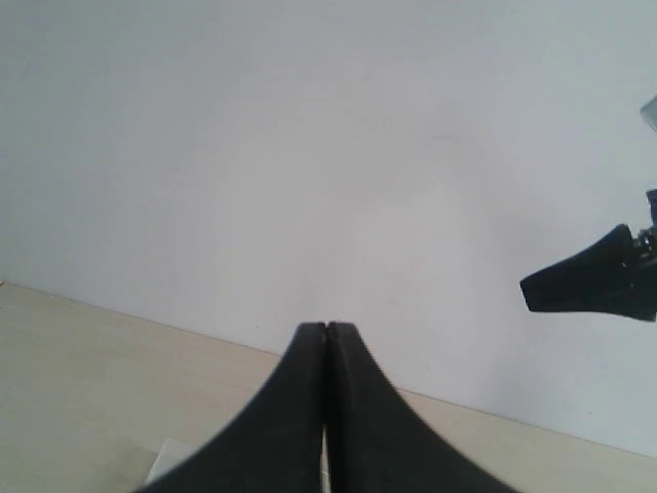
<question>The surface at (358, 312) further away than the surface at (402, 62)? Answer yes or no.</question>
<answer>yes</answer>
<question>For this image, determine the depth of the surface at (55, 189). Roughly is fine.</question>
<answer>665 millimetres</answer>
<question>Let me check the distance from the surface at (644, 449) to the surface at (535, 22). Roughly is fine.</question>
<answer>649 millimetres</answer>
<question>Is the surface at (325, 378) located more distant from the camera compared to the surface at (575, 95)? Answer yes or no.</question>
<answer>no</answer>
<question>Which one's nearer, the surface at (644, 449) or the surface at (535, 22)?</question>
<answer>the surface at (535, 22)</answer>
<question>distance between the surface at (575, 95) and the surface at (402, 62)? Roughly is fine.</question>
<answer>216 millimetres</answer>
